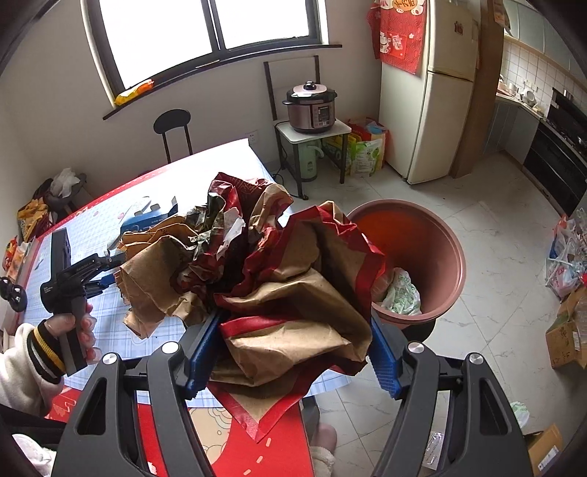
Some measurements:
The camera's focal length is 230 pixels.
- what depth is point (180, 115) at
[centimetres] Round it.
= 96
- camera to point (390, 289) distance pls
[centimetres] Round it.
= 45
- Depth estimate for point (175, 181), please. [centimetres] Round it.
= 54
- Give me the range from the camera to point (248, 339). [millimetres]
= 85
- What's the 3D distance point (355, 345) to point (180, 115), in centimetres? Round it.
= 130
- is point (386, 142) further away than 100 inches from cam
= nope
